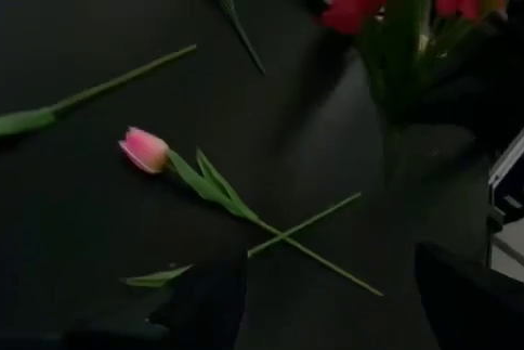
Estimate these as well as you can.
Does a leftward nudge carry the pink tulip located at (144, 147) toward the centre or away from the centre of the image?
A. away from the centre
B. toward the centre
A. away from the centre
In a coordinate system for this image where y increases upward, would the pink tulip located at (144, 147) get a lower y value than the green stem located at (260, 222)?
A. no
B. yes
A. no
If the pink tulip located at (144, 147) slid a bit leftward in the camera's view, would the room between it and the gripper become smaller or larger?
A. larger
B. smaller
A. larger
